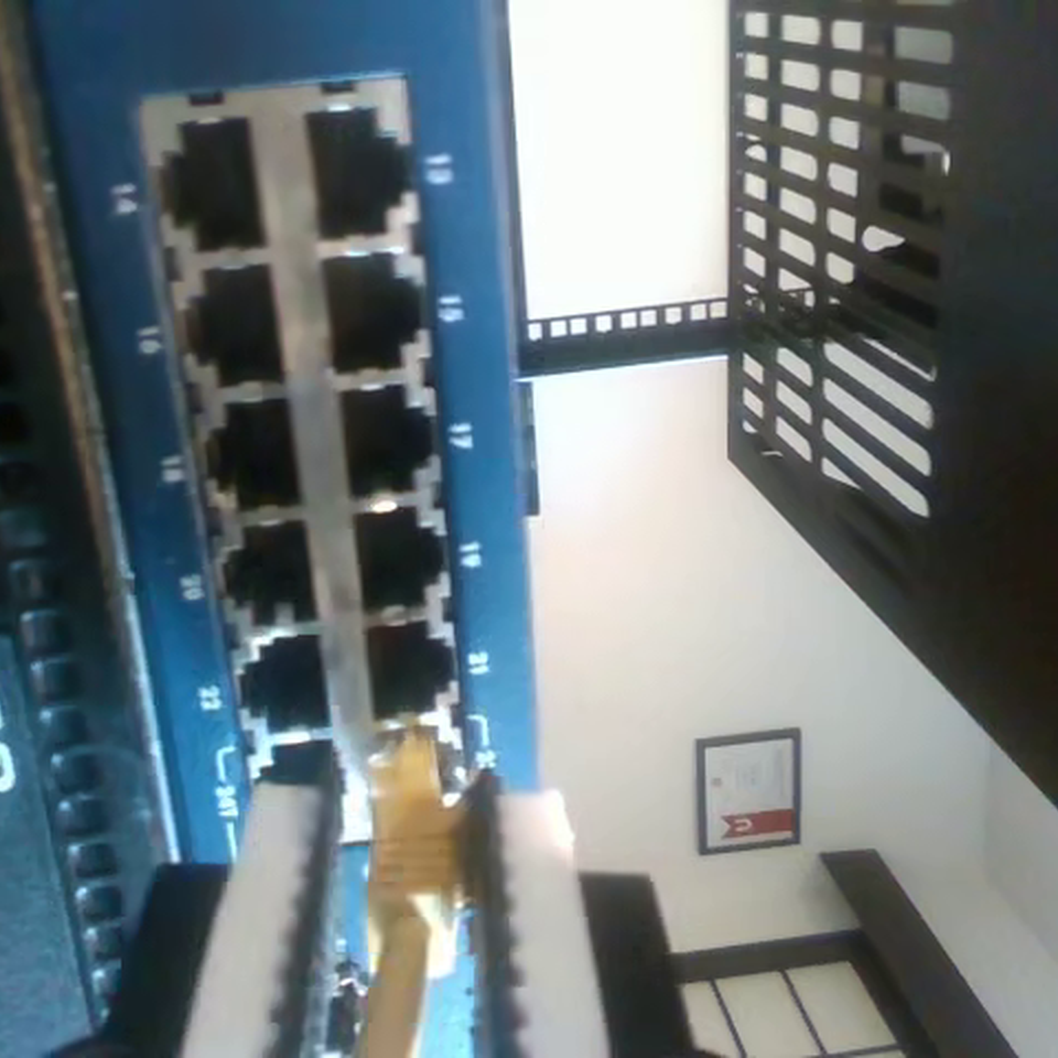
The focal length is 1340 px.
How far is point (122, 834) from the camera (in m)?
0.15
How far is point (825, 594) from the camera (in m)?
3.50
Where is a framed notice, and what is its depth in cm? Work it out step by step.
Pixel: (748, 772)
Opposite edges: (697, 792), (799, 792)
Size in pixels = 799 - 697 = 102 px
True size ≈ 31.7 cm
Distance from the camera = focal length * true size / size in pixels = 1340 * 31.7 / 102 = 416.5 cm
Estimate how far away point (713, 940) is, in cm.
404.7
